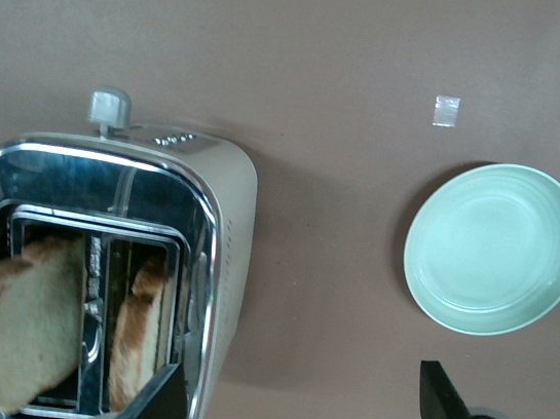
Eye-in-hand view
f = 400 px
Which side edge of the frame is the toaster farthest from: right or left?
right
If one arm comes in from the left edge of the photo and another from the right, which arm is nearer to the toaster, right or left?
left
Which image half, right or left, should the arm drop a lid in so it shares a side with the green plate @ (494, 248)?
right
